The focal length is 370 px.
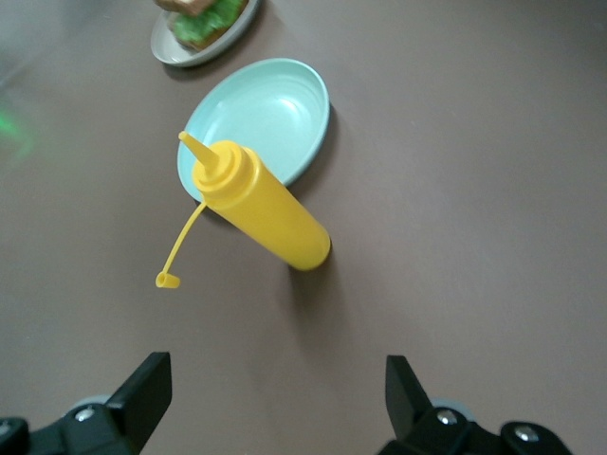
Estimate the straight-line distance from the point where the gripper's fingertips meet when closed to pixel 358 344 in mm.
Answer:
148

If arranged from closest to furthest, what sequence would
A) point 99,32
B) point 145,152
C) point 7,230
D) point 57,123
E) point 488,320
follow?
point 488,320 < point 145,152 < point 7,230 < point 57,123 < point 99,32

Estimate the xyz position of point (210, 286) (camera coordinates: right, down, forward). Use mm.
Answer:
(-101, 61, 386)

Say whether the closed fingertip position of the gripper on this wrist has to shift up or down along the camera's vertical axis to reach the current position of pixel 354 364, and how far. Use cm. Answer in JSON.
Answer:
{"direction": "down", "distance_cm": 4.8}

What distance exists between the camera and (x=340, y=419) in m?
0.28

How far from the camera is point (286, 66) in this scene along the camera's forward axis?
0.44 meters

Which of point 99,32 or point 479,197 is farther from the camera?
point 99,32

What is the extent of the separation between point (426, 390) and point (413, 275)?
8.7 centimetres

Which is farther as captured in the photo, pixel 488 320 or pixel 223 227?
pixel 223 227

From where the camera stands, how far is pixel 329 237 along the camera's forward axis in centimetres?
34.4

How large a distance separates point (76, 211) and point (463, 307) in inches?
21.25

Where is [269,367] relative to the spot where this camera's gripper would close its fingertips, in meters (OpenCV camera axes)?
(-0.021, 0.062, 0.159)

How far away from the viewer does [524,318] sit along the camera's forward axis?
258 millimetres

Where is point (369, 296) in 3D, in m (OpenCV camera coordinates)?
(0.054, 0.057, 0.310)

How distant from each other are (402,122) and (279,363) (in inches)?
10.13

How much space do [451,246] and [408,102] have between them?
16.1 centimetres

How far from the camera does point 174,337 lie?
38.0 cm

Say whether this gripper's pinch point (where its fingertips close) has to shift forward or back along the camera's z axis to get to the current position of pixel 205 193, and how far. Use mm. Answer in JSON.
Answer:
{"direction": "forward", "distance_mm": 62}

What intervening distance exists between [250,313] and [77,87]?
631 millimetres

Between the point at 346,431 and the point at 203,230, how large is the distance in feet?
0.84

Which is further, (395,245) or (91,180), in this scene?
(91,180)

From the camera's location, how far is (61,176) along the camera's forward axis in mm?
601

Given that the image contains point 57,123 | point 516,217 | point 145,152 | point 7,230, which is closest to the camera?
point 516,217

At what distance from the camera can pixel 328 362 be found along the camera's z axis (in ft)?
0.99

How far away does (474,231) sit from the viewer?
0.29m

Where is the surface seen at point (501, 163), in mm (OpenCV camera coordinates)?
(165, -55, 308)

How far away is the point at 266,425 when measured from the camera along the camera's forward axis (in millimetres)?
304
